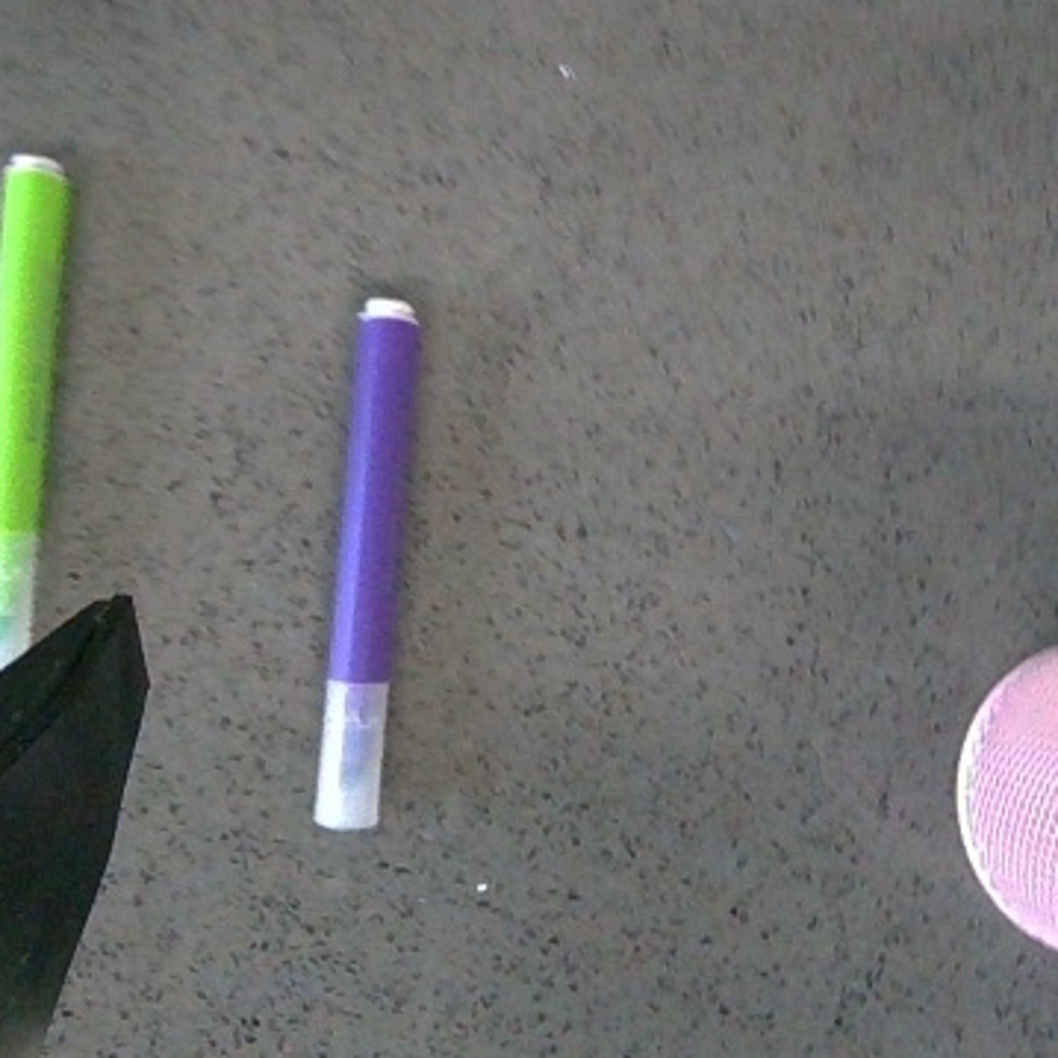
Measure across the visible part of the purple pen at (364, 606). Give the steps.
True size ≈ 13.3 cm
Edge pixels: (345, 830), (392, 302)
Size in the image = √((392 - 345)² + (830 - 302)²) = 530 px
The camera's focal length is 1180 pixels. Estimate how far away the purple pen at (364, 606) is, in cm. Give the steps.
Distance from the camera = focal length × true size / size in the image = 1180 × 13.3 / 530 = 29.6 cm
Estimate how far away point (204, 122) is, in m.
0.323
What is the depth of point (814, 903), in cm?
30.1
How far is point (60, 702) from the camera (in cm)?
8.3
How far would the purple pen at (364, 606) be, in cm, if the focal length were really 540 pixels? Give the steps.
Distance from the camera = focal length × true size / size in the image = 540 × 13.3 / 530 = 13.6 cm
